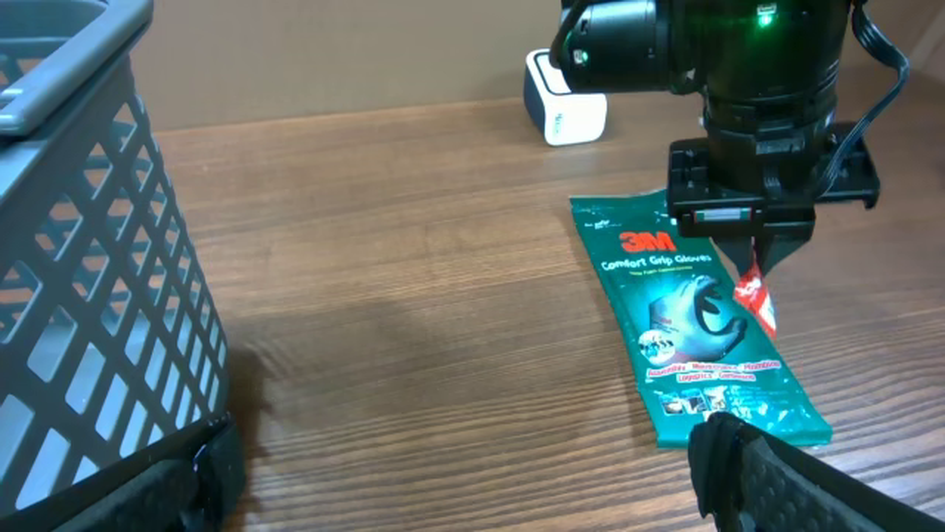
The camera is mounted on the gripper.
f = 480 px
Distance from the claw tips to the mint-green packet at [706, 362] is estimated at 36 centimeters.
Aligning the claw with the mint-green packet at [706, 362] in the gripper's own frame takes 19 centimeters to the right and 17 centimeters down.
